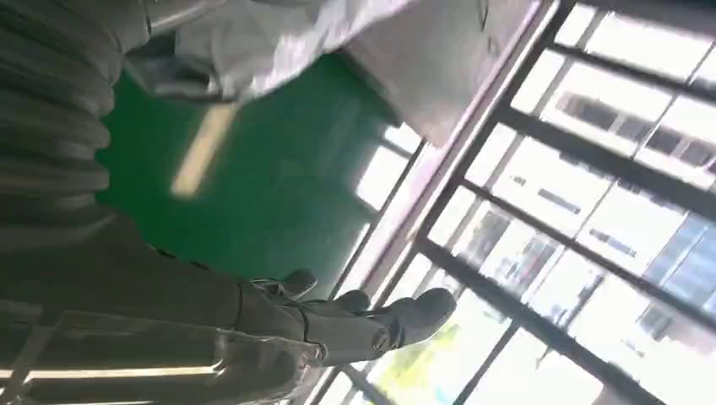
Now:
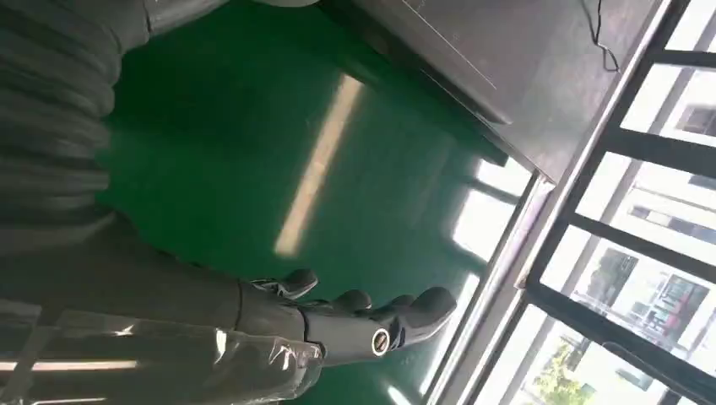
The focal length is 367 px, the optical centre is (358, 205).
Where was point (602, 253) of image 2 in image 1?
[483, 214]
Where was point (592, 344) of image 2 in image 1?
[465, 291]
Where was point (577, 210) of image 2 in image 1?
[466, 175]
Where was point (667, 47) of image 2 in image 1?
[556, 39]
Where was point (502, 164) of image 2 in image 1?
[398, 127]
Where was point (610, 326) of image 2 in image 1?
[482, 276]
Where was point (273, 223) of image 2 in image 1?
[171, 163]
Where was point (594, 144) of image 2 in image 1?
[488, 116]
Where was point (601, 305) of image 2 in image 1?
[477, 257]
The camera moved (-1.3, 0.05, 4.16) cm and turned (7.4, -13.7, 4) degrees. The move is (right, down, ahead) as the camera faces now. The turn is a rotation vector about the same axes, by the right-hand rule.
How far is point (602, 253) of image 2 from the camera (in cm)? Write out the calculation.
In image 1: (483, 214)
Lens distortion: small
Corrected for the turn = (483, 214) rotated by (-7.4, 13.7, -4) degrees = (596, 253)
Parallax in x = 596 - 602 = -6 px, too small to triangulate
Estimated depth: about 184.6 cm
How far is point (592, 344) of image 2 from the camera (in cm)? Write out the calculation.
In image 1: (465, 291)
Lens distortion: small
Corrected for the turn = (465, 291) rotated by (-7.4, 13.7, -4) degrees = (585, 344)
Parallax in x = 585 - 592 = -7 px, too small to triangulate
Estimated depth: about 180.1 cm
